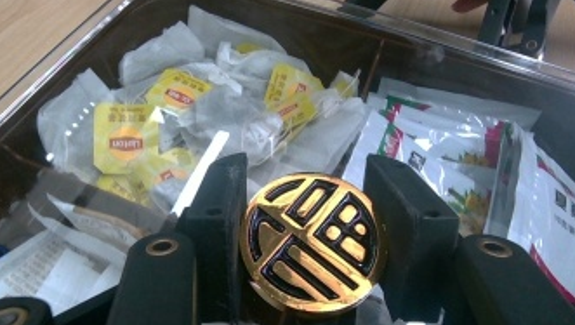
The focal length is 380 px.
Operator: Can you tell how far the round gold-and-black knob at (313,242) is from the camera, in cm? Reply in plain English.
Robot: 8.9 cm from the camera.
Operator: How far into the scene is point (377,228), counting from the camera, in cm? Reply in plain English.
Robot: Somewhere near 9.1 cm.
Operator: Give me the depth of point (183,261). I need it in cm. Reply in plain English.
Robot: I'd estimate 6.6 cm.
Operator: What's the distance to point (502,223) from the camera position, in cm? Reply in plain English.
Robot: Depth: 13.6 cm.
